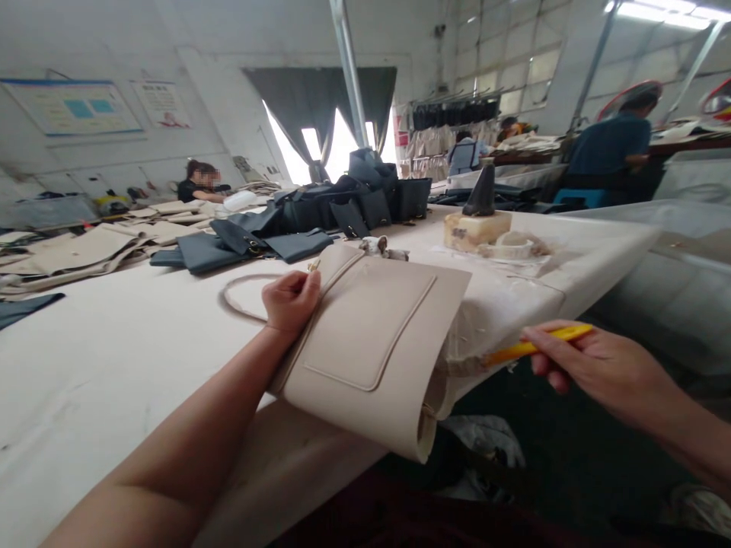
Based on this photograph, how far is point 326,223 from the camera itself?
1027 millimetres

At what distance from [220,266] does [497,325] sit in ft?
2.554

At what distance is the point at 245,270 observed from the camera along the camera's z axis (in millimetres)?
728

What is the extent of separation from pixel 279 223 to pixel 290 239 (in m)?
0.243

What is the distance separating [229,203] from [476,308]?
1.725 metres

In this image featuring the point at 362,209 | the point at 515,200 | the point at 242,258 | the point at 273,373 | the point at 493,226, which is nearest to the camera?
the point at 273,373

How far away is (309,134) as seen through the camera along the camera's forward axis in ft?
20.409

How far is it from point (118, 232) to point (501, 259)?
60.13 inches

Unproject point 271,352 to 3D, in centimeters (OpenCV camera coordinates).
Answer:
(-10.5, 11.6, 26.3)

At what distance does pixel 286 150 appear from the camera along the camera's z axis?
6196 mm

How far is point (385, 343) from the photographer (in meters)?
0.213

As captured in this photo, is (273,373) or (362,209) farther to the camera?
(362,209)

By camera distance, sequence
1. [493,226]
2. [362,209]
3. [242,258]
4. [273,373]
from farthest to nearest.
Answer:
1. [362,209]
2. [242,258]
3. [493,226]
4. [273,373]

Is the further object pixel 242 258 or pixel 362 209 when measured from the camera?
pixel 362 209

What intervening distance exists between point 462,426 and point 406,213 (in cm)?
104.2

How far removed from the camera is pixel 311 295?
0.286 meters

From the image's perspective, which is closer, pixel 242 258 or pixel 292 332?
pixel 292 332

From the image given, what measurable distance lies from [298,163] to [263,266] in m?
7.109

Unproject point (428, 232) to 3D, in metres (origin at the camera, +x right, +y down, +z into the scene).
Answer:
(0.211, -0.186, 0.836)

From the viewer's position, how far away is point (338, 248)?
0.411m

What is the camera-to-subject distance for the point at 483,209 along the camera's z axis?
57.3 centimetres

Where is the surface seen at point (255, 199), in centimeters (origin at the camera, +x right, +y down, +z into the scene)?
(-80.7, -72.4, 174.4)

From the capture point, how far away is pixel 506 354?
262 mm
